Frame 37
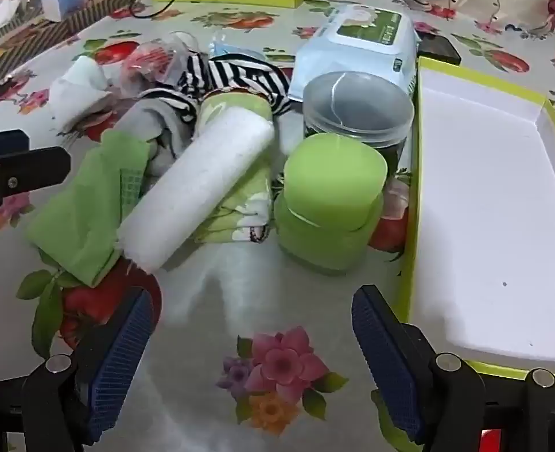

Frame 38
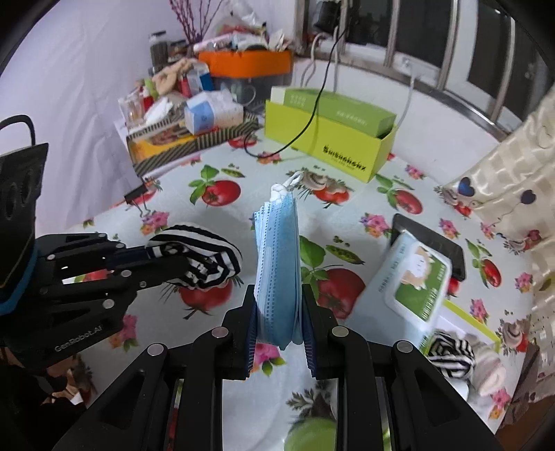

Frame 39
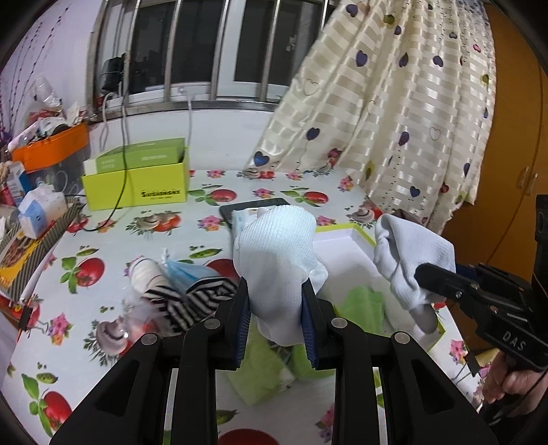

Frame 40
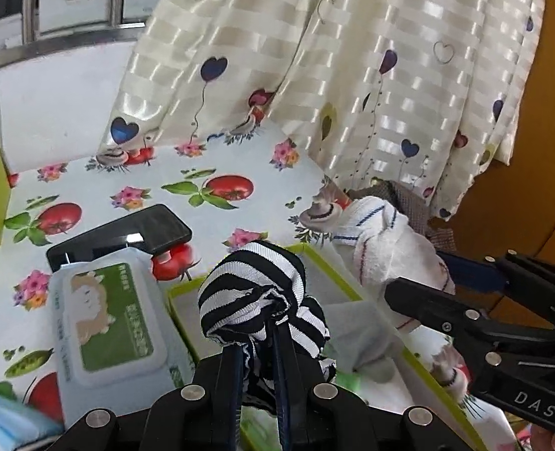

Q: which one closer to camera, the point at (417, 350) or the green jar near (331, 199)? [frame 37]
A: The point at (417, 350) sits closer.
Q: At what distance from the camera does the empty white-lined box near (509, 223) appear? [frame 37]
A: Looks like 8.6 inches.
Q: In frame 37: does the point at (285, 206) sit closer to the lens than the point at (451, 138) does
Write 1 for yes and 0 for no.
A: 1
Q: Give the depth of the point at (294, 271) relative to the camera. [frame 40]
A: The point at (294, 271) sits about 4.6 inches away.
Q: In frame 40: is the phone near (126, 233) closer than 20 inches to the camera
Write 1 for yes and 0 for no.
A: 1
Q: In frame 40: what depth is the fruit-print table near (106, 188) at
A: Estimated at 15.5 inches.
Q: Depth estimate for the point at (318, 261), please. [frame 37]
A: 7.4 inches or so.
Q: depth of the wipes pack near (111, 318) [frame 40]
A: That's 6.9 inches.
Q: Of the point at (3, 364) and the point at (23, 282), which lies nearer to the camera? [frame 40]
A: The point at (3, 364) is nearer the lens.
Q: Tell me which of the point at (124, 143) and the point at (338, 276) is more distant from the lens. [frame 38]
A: It's the point at (124, 143).
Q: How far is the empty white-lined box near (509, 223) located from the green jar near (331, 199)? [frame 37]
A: About 6.2 inches, straight-line.
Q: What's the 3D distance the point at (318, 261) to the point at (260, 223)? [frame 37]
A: Roughly 1.5 inches.
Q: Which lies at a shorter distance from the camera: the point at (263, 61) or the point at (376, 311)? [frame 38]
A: The nearer one is the point at (376, 311).
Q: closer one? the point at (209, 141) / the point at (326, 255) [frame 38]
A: Closer: the point at (326, 255)
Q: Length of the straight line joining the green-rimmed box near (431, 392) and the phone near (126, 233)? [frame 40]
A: Best guess: 13.8 inches.
